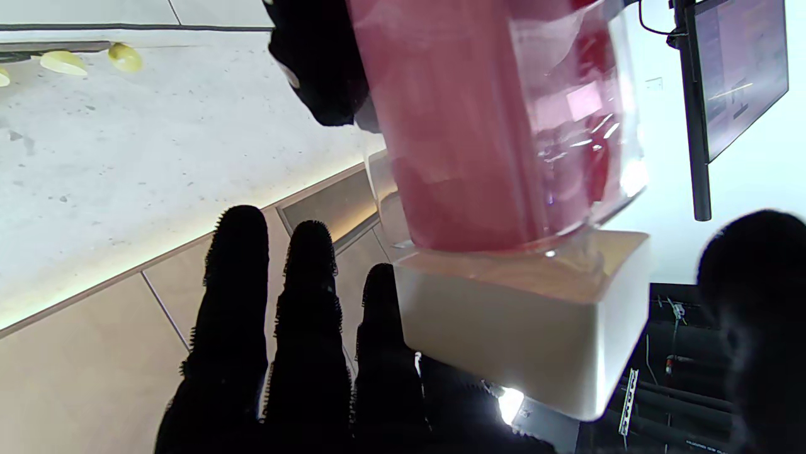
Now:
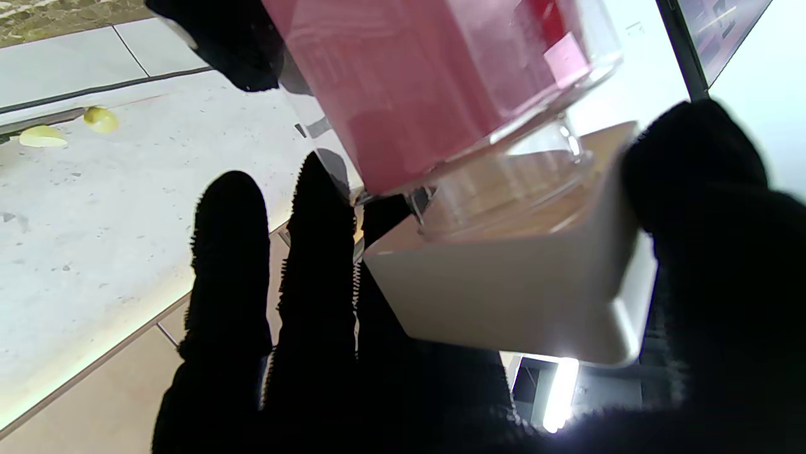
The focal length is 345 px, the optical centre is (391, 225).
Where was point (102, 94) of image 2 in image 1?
[131, 32]
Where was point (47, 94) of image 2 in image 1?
[78, 21]
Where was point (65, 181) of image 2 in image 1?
[78, 112]
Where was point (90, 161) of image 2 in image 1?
[106, 97]
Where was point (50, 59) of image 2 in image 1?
out of view
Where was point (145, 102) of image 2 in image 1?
[172, 49]
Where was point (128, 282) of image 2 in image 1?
[121, 225]
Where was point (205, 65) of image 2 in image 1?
[238, 25]
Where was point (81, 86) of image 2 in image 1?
[112, 19]
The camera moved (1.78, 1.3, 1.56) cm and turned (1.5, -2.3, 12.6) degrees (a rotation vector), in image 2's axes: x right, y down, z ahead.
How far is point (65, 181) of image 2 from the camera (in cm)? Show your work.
In image 1: (78, 112)
Lens distortion: small
Without the rotation = (78, 112) rotated by (-1.5, 2.3, -12.6) degrees = (89, 192)
Parallax in x = 89 - 65 = 24 px
Pixels from centre = 89 - 391 = -302 px
Depth = (focal length * move right - pixels from centre * move ahead) / parallax = (345 * 1.78 - (-302) * 1.56) / 24 = (614.1 - (-471.12)) / 24 = 1085.22 / 24 = 45.2 cm
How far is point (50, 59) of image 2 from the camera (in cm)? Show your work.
In image 1: out of view, so can't triangulate
Depth ~ 49.0 cm
